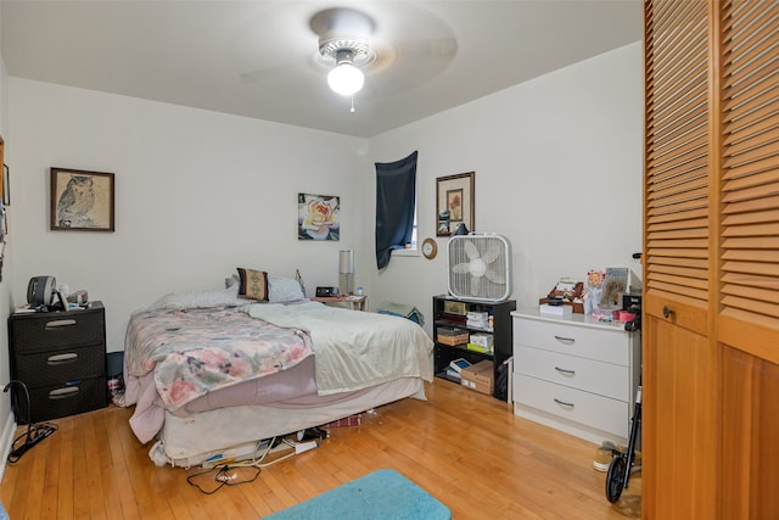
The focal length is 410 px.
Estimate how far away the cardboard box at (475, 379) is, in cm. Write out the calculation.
Opposite edges: (485, 360), (485, 395)
True size ≈ 29.3 cm
Size in the image = 395 - 360 = 35 px
Depth = focal length · true size / size in the image = 410 · 29.3 / 35 = 343.2 cm
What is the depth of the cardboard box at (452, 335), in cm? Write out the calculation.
Opposite edges: (435, 335), (468, 338)
True size ≈ 29.1 cm
Size in the image = √((468 - 435)² + (338 - 335)²) = 33 px
Depth = focal length · true size / size in the image = 410 · 29.1 / 33 = 361.5 cm
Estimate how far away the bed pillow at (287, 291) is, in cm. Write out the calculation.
Opposite edges: (268, 293), (305, 293)
True size ≈ 35.8 cm
Size in the image = 305 - 268 = 37 px
Depth = focal length · true size / size in the image = 410 · 35.8 / 37 = 396.7 cm
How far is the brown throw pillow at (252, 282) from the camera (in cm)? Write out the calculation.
Opposite edges: (252, 269), (252, 300)
True size ≈ 29.1 cm
Size in the image = 300 - 269 = 31 px
Depth = focal length · true size / size in the image = 410 · 29.1 / 31 = 384.9 cm
